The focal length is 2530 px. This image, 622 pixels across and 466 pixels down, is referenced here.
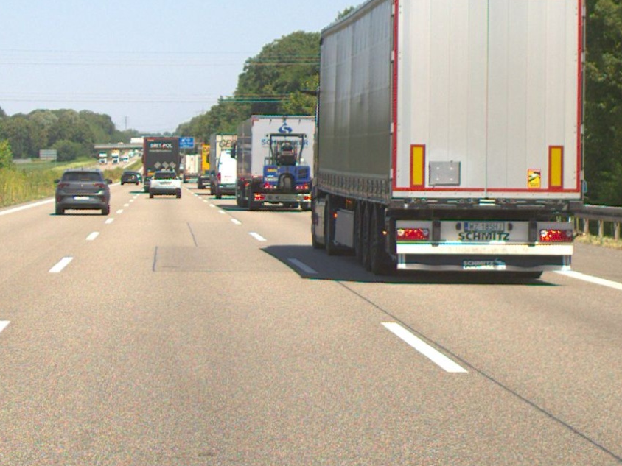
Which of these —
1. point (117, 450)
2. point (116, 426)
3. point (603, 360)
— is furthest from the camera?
point (603, 360)

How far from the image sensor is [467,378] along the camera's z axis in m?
18.3

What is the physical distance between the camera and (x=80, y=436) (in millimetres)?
14179

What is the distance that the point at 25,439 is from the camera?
13.8m

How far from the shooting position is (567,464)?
13.1 meters

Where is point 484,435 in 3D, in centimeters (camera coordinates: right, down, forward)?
(99, 115, 1456)

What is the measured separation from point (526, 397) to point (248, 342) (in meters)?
5.13

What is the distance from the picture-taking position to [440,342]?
857 inches

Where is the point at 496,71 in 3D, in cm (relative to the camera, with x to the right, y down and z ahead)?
(235, -203, 3212)

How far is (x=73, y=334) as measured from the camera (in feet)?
73.3

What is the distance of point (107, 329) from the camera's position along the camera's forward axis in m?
23.4

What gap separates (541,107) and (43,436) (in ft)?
61.5

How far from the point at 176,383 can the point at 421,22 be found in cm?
1467

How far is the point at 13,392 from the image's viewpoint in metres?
16.9

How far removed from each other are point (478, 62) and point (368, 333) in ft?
32.1

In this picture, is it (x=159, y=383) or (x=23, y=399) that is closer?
(x=23, y=399)

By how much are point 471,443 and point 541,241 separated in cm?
1826

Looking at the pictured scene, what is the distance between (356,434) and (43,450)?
1903 millimetres

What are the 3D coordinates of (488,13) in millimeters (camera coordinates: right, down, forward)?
(2249, -2762, 32089)

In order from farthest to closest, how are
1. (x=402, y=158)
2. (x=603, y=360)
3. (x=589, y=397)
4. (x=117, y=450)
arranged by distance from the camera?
1. (x=402, y=158)
2. (x=603, y=360)
3. (x=589, y=397)
4. (x=117, y=450)

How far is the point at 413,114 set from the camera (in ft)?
105

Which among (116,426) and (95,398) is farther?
(95,398)

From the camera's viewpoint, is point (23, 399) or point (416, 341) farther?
point (416, 341)
